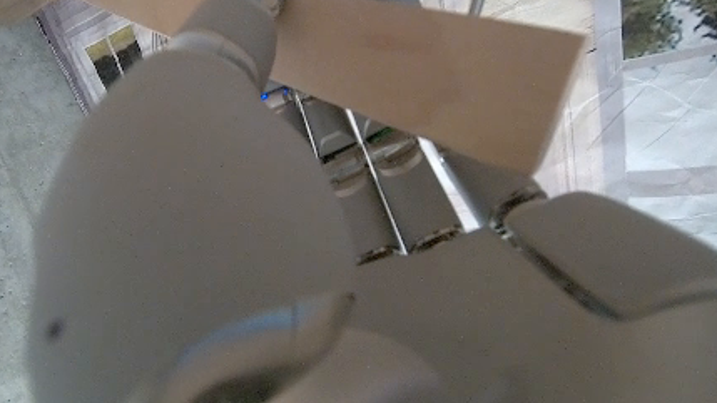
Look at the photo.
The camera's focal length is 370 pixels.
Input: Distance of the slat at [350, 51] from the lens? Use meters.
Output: I'd estimate 0.108 meters.
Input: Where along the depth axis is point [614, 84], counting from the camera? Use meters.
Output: Roughly 0.432 meters.
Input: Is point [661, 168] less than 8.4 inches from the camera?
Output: no
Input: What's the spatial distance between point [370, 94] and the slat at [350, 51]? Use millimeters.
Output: Close to 14 millimeters.
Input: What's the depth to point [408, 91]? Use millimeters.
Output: I'd say 101 millimeters.
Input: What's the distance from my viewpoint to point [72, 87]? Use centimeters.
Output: 78.0 centimeters, roughly.
